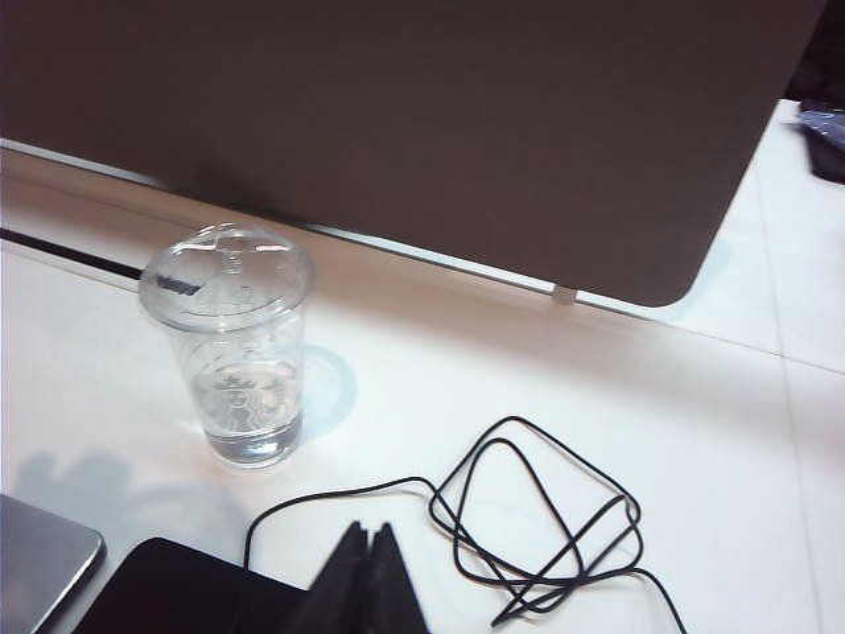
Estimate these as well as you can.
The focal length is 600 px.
lateral and vertical gripper move to the laptop near column 34, row 554 (metres; use signs: + is right and up)	[-0.22, -0.21]
the laptop near column 34, row 554 forward separation from the gripper tips along the tool axis (metres)	0.15
